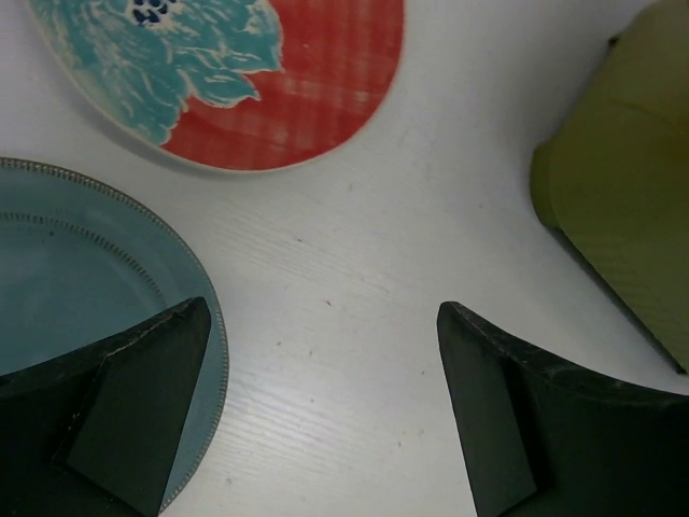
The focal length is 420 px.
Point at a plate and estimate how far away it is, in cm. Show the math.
Position in the image: (230, 85)
Edge pixels: (78, 86), (390, 86)
Span in the image = 390 - 78 = 312 px
True span ~ 17.8 cm
Distance from the camera = focal length * true span / span in the image = 420 * 17.8 / 312 = 24.0 cm
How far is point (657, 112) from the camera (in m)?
0.248
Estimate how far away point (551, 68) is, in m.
0.356
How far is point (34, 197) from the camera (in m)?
0.216
